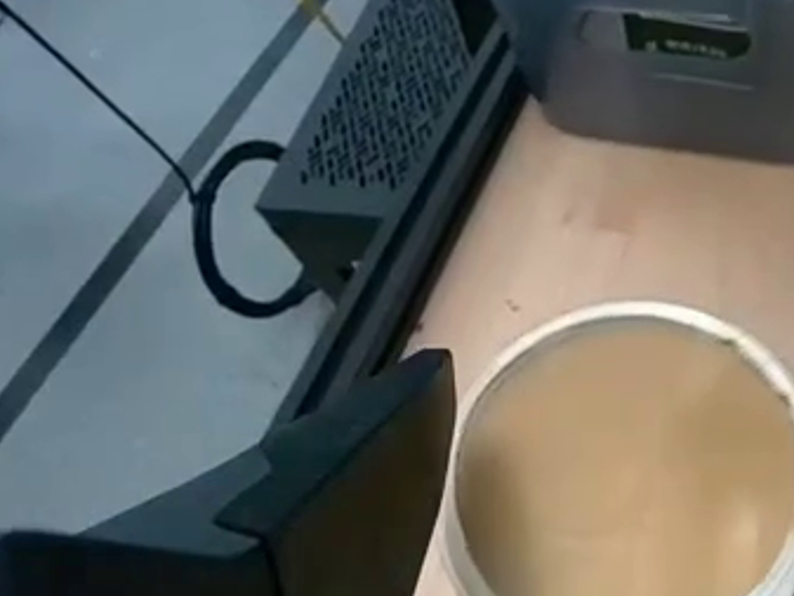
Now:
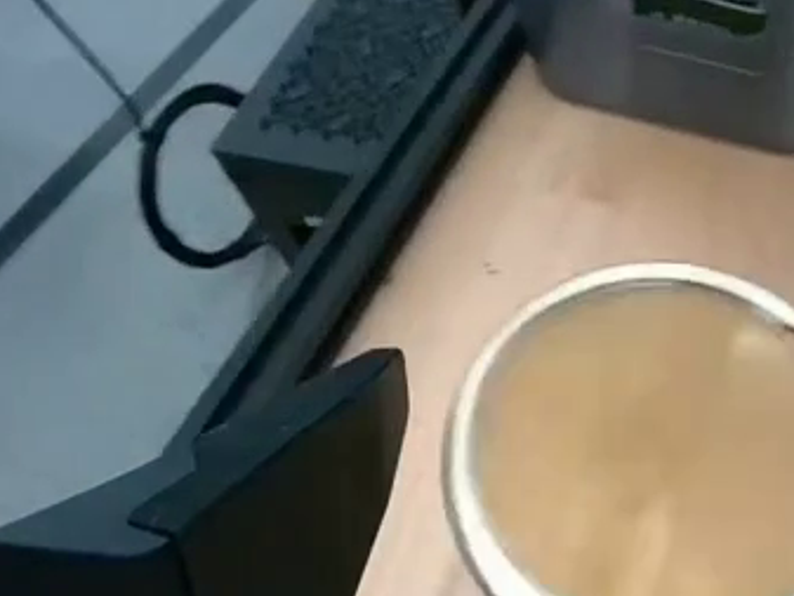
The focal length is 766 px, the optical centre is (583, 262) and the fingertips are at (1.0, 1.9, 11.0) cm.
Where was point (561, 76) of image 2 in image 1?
[564, 114]
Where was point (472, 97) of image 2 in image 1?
[484, 140]
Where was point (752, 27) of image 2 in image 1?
[738, 47]
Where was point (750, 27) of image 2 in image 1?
[736, 47]
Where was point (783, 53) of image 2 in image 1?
[770, 71]
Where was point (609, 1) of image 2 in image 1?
[600, 40]
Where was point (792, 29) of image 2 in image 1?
[776, 48]
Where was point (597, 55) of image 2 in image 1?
[595, 90]
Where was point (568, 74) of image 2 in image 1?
[571, 111]
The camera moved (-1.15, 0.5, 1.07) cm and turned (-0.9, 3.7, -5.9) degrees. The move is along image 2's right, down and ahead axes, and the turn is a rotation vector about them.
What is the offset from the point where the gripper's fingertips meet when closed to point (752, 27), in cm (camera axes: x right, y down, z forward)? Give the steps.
Match in image 1: (738, 47)
Lens distortion: small
Without the rotation = (738, 47) rotated by (0.9, -3.7, 5.9) degrees = (709, 51)
Shift in x = 709 - 752 = -43 px
Pixels from centre = 709 - 583 = 126 px
Depth = (focal length * move right - pixels from centre * move ahead) / shift = (766 * (-1.15) - 126 * 1.07) / (-43) = (-880.9 - 134.82) / (-43) = -1015.72 / (-43) = 23.6 cm
Right of the camera = (x - centre x) * depth / focal length = (752 - 583) * 23.6 / 766 = 5.2 cm
Down from the camera = (y - centre y) * depth / focal length = (27 - 262) * 23.6 / 766 = -7.2 cm
Offset = (right, down, depth) - fingertips = (5.2, -7.2, 23.6) - (1.0, 1.9, 11.0) = (4.2, -9.1, 12.6) cm
Is that point where the fingertips would close? no
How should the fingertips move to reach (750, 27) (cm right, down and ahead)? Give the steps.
Match in image 1: (736, 47)
Lens distortion: small
Without the rotation = (736, 47) rotated by (0.9, -3.7, 5.9) degrees = (707, 51)
Shift in x = 707 - 750 = -43 px
Pixels from centre = 707 - 583 = 124 px
Depth = (focal length * move right - pixels from centre * move ahead) / shift = (766 * (-1.15) - 124 * 1.07) / (-43) = (-880.9 - 132.68) / (-43) = -1013.58 / (-43) = 23.6 cm
Right of the camera = (x - centre x) * depth / focal length = (750 - 583) * 23.6 / 766 = 5.1 cm
Down from the camera = (y - centre y) * depth / focal length = (27 - 262) * 23.6 / 766 = -7.2 cm
Offset = (right, down, depth) - fingertips = (5.1, -7.2, 23.6) - (1.0, 1.9, 11.0) = (4.1, -9.1, 12.6) cm
Is that point where the fingertips would close? no
